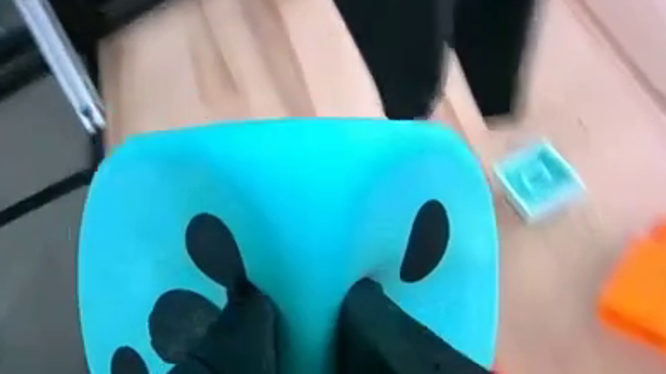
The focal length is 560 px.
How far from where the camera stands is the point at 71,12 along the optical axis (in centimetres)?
51.1

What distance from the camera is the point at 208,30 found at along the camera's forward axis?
0.503 meters

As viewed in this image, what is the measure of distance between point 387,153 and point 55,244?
169.1 centimetres

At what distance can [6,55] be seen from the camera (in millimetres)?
580

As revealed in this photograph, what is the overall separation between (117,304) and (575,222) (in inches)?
10.50

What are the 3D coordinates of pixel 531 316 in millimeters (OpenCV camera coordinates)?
(104, 69, 309)

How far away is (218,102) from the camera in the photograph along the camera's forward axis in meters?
0.457

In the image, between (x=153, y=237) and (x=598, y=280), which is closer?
(x=153, y=237)

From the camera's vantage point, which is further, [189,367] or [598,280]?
[598,280]

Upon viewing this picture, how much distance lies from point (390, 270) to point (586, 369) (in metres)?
0.221

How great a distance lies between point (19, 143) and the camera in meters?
1.846

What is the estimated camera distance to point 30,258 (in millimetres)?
1581

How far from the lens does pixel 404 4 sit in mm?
141

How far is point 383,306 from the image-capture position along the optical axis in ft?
0.302

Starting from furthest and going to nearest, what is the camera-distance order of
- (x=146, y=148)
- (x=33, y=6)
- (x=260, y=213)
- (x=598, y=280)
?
1. (x=33, y=6)
2. (x=598, y=280)
3. (x=146, y=148)
4. (x=260, y=213)

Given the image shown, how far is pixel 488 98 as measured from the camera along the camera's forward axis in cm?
22.2

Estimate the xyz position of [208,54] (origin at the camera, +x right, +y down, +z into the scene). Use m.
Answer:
(-0.110, -0.117, 0.487)

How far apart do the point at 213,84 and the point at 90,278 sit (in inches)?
13.87

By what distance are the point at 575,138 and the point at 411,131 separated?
0.259 m

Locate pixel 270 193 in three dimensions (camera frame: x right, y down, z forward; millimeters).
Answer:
(-11, 1, 100)

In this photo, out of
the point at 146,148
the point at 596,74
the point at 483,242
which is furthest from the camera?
the point at 596,74

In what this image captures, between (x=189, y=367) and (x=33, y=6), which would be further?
(x=33, y=6)

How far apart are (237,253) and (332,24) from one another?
37.5 centimetres
